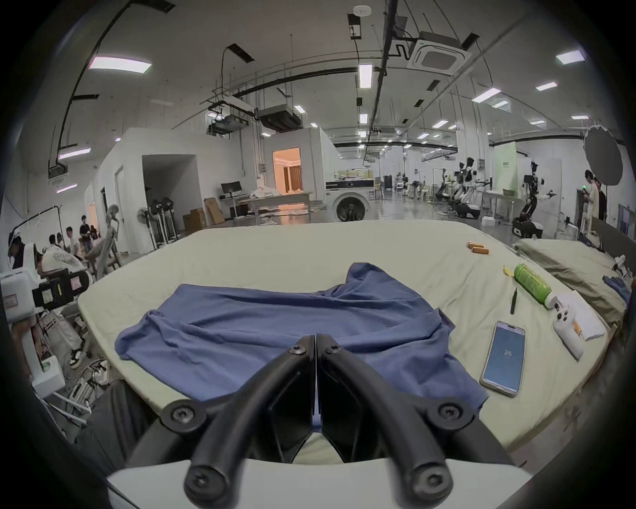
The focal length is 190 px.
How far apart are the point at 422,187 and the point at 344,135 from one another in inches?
171.08

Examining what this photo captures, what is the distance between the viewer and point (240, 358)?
0.867 feet

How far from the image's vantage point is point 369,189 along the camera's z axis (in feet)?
6.811

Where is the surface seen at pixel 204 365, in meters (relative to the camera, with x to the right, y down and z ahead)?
(-0.189, 0.184, 0.242)

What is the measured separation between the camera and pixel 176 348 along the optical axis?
26.6 centimetres

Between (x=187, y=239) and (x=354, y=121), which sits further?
(x=354, y=121)

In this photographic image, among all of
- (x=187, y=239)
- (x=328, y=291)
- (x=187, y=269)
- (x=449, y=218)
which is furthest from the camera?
(x=449, y=218)

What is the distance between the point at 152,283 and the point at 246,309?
1.642ft

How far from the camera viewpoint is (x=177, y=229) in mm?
5372

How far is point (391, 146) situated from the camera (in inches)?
280.08

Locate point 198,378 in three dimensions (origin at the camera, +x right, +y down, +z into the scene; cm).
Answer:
(-18.9, 19.5, 21.7)

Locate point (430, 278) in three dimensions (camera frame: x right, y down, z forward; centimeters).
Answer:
(29.6, 6.3, 43.8)

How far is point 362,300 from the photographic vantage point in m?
0.373

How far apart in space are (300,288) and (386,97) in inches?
390.36

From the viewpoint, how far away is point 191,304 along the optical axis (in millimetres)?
412

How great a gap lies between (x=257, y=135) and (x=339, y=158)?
12.369 ft

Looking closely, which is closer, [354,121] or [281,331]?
[281,331]

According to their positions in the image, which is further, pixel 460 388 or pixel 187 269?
pixel 187 269

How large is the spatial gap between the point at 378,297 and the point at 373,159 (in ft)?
28.360

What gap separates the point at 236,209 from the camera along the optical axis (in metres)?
6.014

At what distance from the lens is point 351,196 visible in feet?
7.079

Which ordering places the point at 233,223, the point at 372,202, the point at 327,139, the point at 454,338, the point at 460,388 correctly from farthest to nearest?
the point at 327,139 → the point at 233,223 → the point at 372,202 → the point at 454,338 → the point at 460,388

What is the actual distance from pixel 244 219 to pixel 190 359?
19.451 feet
